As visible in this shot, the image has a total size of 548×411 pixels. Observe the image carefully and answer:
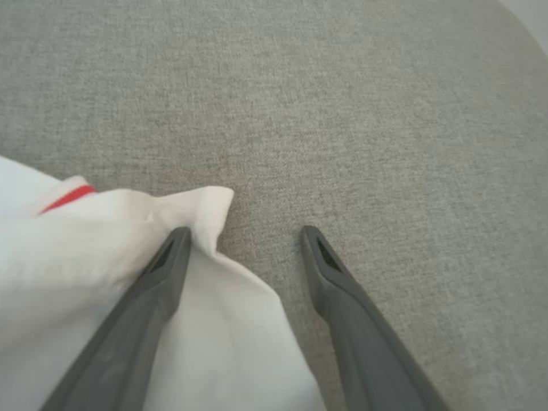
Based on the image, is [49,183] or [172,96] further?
[172,96]

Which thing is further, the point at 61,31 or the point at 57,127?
the point at 61,31

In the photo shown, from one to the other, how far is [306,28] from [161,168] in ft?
0.350

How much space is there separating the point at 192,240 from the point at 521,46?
0.780ft

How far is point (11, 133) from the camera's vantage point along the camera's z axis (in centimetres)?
9.5

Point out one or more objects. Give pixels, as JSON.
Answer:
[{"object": "white sleeve", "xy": [2, 256]}]

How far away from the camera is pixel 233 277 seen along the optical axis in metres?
0.091

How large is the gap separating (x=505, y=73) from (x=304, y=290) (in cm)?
17.8

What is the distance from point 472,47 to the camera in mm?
173

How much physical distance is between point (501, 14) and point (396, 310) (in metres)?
0.225

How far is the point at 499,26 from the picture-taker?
19.2 centimetres

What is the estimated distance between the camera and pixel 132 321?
65 mm

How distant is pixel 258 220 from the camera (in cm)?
10.1

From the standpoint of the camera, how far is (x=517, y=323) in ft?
0.351

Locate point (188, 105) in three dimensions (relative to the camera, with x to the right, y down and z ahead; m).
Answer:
(-0.035, -0.040, 0.114)

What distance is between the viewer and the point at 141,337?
0.210ft

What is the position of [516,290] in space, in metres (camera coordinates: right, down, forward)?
(0.097, 0.034, 0.112)

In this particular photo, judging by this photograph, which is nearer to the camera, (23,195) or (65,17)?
(23,195)
